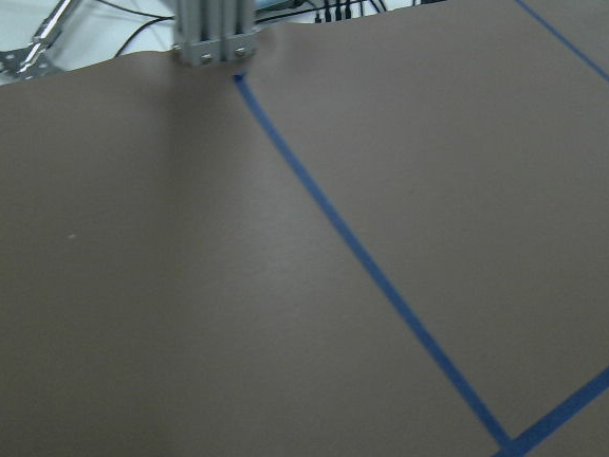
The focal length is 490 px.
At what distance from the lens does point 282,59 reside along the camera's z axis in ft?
1.458

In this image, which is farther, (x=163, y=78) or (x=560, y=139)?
(x=560, y=139)

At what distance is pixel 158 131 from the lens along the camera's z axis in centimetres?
38.0

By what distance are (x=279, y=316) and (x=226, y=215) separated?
84mm

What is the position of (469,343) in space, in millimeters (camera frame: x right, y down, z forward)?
(114, 79, 335)

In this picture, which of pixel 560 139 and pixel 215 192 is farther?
pixel 560 139

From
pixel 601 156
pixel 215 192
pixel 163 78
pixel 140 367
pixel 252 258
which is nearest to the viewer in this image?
pixel 140 367

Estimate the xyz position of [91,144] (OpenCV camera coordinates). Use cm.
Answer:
(-15.6, -6.1, 36.2)

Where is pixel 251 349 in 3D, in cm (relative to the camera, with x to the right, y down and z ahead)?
(-3.3, 7.5, 30.4)

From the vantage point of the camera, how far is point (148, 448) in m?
0.263

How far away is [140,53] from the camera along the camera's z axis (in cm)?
41.8

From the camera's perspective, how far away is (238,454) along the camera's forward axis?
273mm

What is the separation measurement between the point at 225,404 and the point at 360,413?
0.267 feet

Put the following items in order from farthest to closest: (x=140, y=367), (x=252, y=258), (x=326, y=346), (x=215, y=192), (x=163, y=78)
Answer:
(x=163, y=78)
(x=215, y=192)
(x=252, y=258)
(x=326, y=346)
(x=140, y=367)

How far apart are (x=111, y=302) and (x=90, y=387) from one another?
0.170ft

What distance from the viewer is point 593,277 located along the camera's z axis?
385mm

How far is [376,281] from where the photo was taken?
346mm

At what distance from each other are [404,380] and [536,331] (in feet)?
0.366

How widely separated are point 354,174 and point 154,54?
0.199 meters

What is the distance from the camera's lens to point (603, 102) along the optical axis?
0.504m

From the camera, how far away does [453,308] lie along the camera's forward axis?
13.64 inches

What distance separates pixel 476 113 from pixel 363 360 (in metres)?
0.268

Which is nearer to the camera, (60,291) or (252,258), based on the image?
(60,291)
